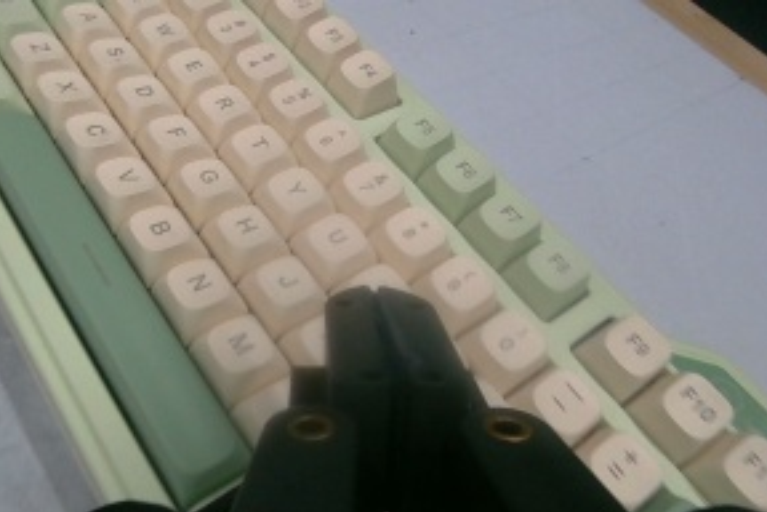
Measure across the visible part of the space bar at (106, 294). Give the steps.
Real size ≈ 1.7 cm
Edges: (72, 317), (135, 277)
Size in the image = √((135 − 72)² + (317 − 277)²) = 75 px
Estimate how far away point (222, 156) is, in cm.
16.6
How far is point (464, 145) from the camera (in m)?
0.18
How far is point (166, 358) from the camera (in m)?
0.13
